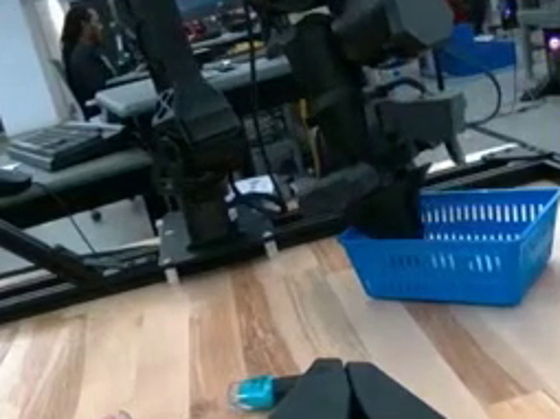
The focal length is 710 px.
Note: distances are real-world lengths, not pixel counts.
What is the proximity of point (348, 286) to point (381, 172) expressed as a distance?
125 millimetres

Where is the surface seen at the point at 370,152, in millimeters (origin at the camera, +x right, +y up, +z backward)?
(69, 42, -547)

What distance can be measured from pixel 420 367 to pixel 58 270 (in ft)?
1.396

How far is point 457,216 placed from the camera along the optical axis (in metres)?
0.626

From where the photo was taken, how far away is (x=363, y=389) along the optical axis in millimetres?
90

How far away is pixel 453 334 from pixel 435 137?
0.493 ft

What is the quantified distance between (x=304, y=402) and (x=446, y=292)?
46.7 centimetres

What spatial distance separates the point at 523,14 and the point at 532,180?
451.4 cm

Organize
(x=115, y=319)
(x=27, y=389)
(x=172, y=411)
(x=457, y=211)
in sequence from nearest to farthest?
(x=172, y=411)
(x=27, y=389)
(x=457, y=211)
(x=115, y=319)

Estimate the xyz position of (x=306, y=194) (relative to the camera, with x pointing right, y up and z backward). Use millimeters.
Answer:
(20, 10, -527)

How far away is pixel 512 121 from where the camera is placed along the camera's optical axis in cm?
464.0

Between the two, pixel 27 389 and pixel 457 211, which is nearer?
pixel 27 389

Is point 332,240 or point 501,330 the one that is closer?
point 501,330

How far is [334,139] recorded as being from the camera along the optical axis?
55.7cm

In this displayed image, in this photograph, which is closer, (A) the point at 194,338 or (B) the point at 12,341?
(A) the point at 194,338

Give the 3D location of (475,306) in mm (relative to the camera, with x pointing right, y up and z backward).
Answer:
(146, -73, -527)

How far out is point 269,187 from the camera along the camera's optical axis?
839 millimetres

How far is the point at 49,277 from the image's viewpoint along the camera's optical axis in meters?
0.786

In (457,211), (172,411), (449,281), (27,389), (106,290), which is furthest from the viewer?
(106,290)

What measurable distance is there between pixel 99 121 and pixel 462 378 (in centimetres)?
108.4

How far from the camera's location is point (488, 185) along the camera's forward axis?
0.781m

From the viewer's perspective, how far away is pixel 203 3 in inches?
52.82

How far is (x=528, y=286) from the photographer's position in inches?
20.77
